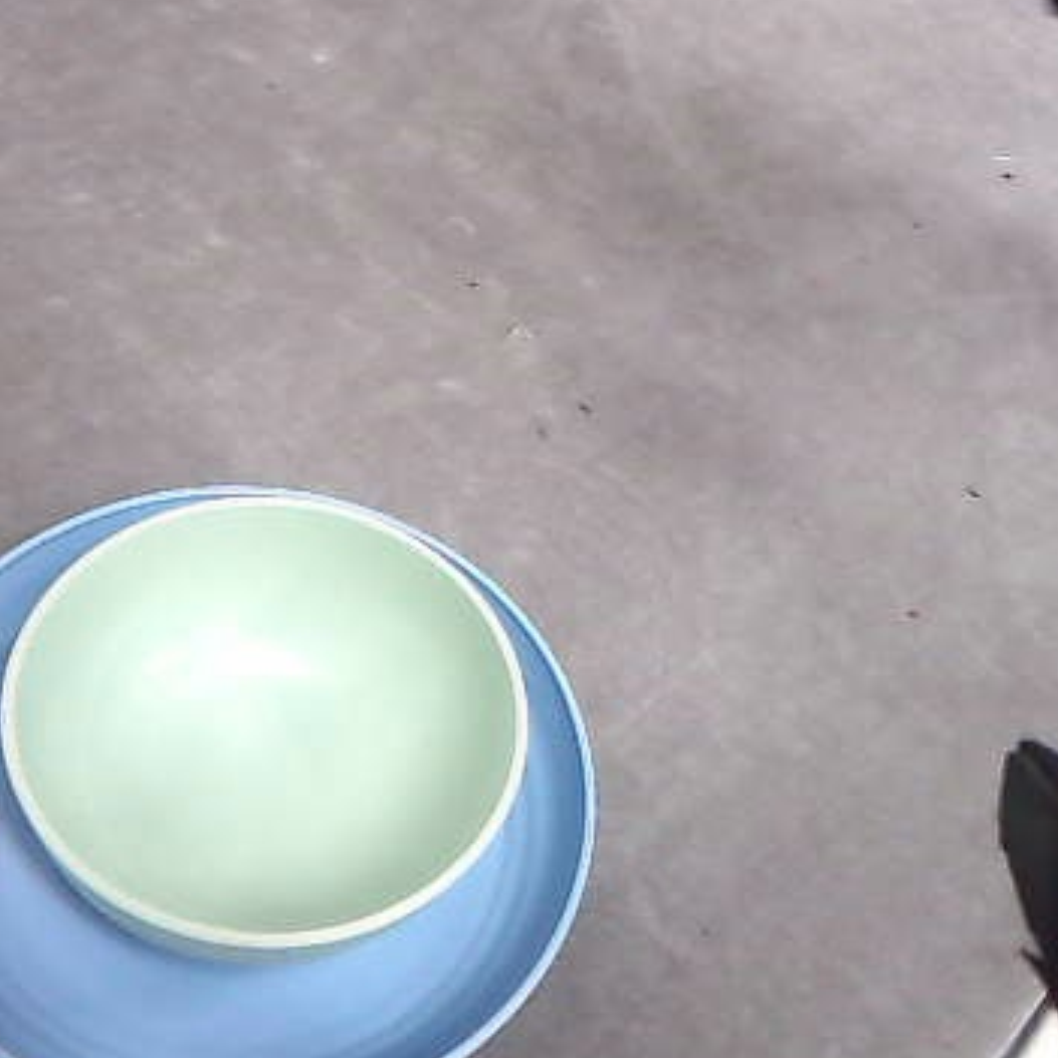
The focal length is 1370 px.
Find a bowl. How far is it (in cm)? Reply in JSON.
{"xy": [263, 712], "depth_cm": 41.4}
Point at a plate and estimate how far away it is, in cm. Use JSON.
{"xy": [541, 860], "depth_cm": 38.1}
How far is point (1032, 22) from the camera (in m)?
0.887
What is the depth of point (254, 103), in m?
0.645
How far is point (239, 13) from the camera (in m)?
0.696
